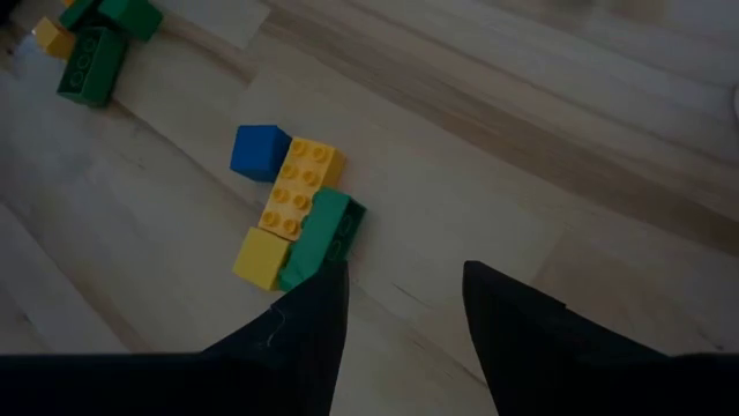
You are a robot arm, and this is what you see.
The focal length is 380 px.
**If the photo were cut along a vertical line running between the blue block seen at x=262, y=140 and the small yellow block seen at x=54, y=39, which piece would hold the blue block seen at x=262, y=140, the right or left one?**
right

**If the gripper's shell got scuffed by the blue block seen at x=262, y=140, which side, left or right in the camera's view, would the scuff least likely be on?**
right

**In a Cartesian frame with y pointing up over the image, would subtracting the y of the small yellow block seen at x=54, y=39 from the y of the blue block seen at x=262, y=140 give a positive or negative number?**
negative

